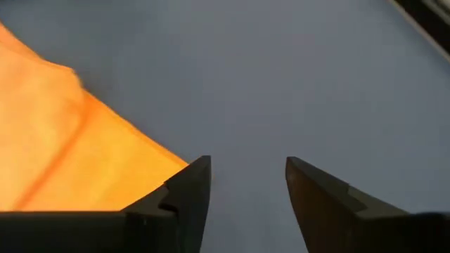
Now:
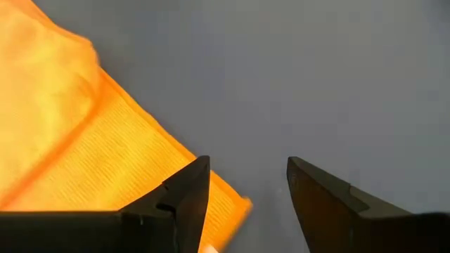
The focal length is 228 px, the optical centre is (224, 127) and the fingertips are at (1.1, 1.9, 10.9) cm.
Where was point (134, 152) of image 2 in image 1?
[119, 155]
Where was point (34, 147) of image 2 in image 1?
[36, 159]
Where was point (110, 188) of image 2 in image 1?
[102, 186]
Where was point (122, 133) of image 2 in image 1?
[108, 140]
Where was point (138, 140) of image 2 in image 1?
[122, 145]
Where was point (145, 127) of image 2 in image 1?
[127, 134]
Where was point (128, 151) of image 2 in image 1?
[114, 156]
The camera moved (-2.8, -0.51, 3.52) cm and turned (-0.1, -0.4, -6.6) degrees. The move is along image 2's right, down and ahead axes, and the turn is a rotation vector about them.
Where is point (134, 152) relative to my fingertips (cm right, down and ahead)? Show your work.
Same point in image 1: (119, 155)
Lens distortion: small
Without the rotation = (119, 155) rotated by (0.1, 0.4, 6.6) degrees = (118, 142)
Parallax in x = 118 - 134 = -16 px
Pixels from centre = 118 - 224 = -106 px
Depth = (focal length * move right - pixels from centre * move ahead) / parallax = (228 * (-2.8) - (-106) * 3.52) / (-16) = (-638.4 - (-373.12)) / (-16) = -265.28 / (-16) = 16.6 cm
Right of the camera = (x - centre x) * depth / focal length = (134 - 224) * 16.6 / 228 = -6.6 cm
Down from the camera = (y - centre y) * depth / focal length = (152 - 127) * 16.6 / 228 = 1.8 cm
From the fingertips = (right, down, depth) - fingertips = (-6.6, 1.8, 16.6) - (1.1, 1.9, 10.9) = (-7.7, -0.1, 5.7) cm
Between the fingers? no
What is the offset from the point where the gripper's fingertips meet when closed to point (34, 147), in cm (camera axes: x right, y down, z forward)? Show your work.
Same point in image 1: (36, 159)
Lens distortion: small
Without the rotation = (36, 159) rotated by (0.1, 0.4, 6.6) degrees = (36, 137)
Parallax in y = 137 - 147 = -10 px
Pixels from centre = 137 - 127 = 10 px
Depth = (focal length * move down - pixels from centre * move ahead) / parallax = (228 * (-0.51) - 10 * 3.52) / (-10) = (-116.28 - 35.2) / (-10) = -151.48 / (-10) = 15.1 cm
Right of the camera ~ -12.8 cm
Down from the camera ~ 1.3 cm
From the fingertips = (right, down, depth) - fingertips = (-12.8, 1.3, 15.1) - (1.1, 1.9, 10.9) = (-13.9, -0.6, 4.2) cm
Between the fingers? no
